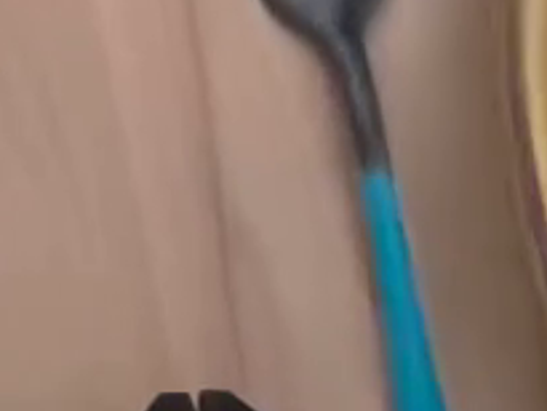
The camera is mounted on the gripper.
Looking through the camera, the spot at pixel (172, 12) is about sixteen centimetres away.
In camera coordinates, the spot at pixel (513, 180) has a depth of sixteen centimetres.
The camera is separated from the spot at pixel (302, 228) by sixteen centimetres.
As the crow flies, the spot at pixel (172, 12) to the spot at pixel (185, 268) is five centimetres.
